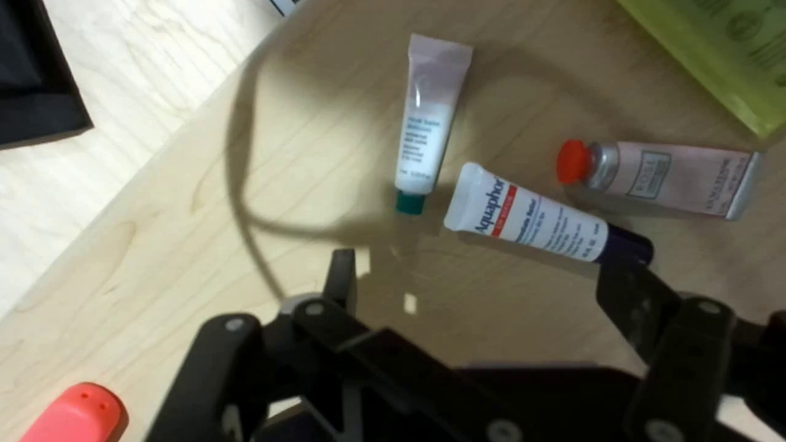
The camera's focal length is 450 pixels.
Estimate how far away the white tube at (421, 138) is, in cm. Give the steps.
True span: about 7.1 cm
Edge pixels: (405, 213), (443, 40)
Span in pixels = sqrt((443 - 405)^2 + (213 - 40)^2) = 177 px
Distance from the camera = focal length * true span / span in pixels = 450 * 7.1 / 177 = 18.1 cm
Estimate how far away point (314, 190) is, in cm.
19.9
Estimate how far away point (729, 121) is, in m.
0.179
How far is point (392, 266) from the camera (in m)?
0.209
